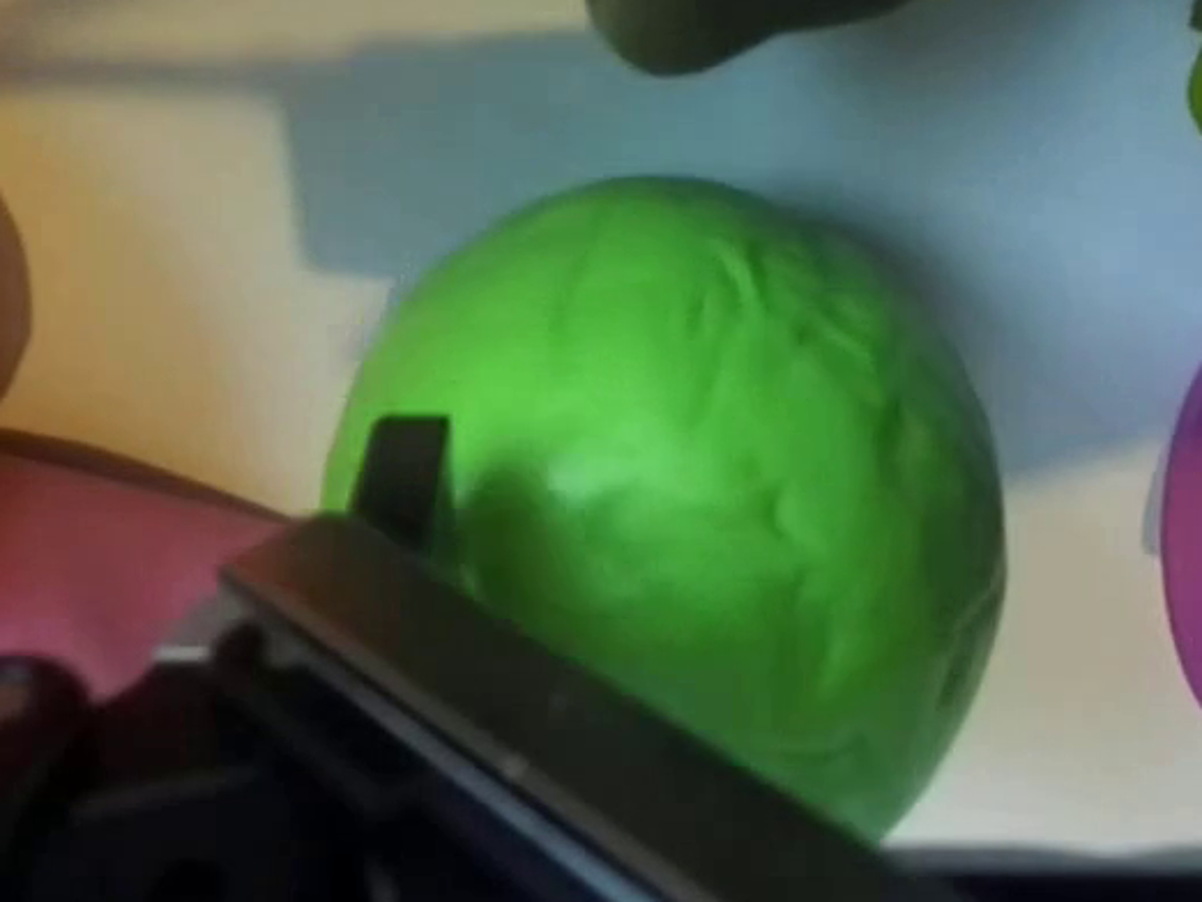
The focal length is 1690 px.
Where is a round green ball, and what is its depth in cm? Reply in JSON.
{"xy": [691, 378], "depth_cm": 15.8}
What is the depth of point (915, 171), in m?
0.207
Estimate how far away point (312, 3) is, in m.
0.205
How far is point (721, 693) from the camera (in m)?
0.150
